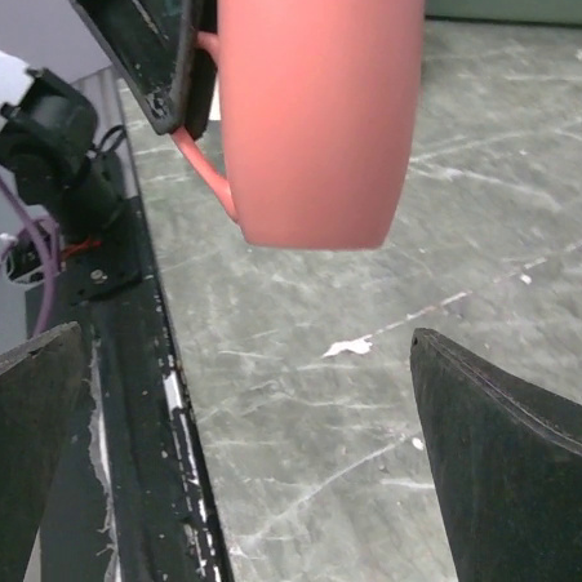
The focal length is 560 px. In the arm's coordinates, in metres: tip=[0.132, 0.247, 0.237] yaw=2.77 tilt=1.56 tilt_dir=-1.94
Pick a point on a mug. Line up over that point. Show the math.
Mug: at (314, 47)
Going straight down, the gripper lands at: (371, 546)
Gap right in the picture ≈ 0.029 m (measured in the arm's xy plane; from this camera angle, the point appears left of the landing spot)
Gap up in the picture ≈ 0.099 m
Picture right, in the arm's axes = (cos(yaw), sin(yaw)) = (cos(2.77), sin(2.77)) = (-0.932, 0.363)
Picture up, in the arm's axes = (-sin(yaw), cos(yaw)) = (-0.363, -0.932)
Move = gap right × picture right + gap up × picture up = 0.029 × (-0.932, 0.363) + 0.099 × (-0.363, -0.932) = (-0.063, -0.082) m
New position = tip + move = (0.132, 0.247) + (-0.063, -0.082) = (0.069, 0.165) m
Length of the move = √((-0.063)² + (-0.082)²) = 0.103 m
Lined up before moving (within 0.02 m)? 0.103 ≥ 0.02, so no
